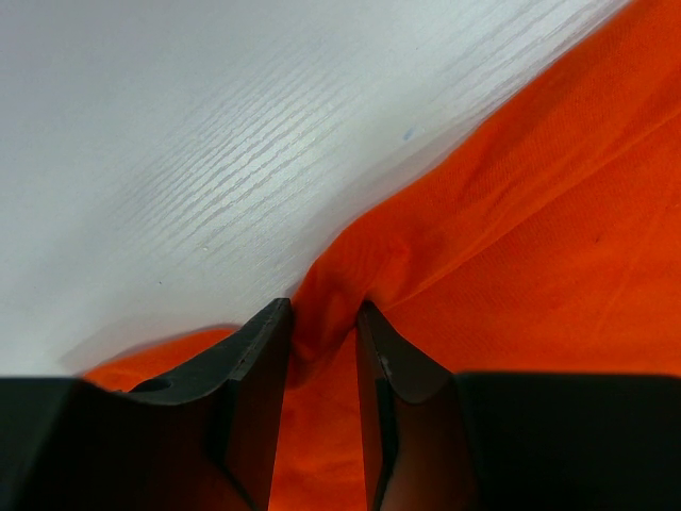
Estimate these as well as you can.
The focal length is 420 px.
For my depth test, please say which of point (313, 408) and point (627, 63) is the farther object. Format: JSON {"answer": "point (313, 408)"}
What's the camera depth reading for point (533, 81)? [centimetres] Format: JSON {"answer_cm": 12.8}
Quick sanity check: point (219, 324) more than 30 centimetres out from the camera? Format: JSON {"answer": false}
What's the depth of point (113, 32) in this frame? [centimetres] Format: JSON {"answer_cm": 13.1}
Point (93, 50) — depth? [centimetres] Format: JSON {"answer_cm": 13.3}
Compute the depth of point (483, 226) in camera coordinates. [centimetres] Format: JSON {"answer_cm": 13.4}
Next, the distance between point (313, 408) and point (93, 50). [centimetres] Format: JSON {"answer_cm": 14.6}
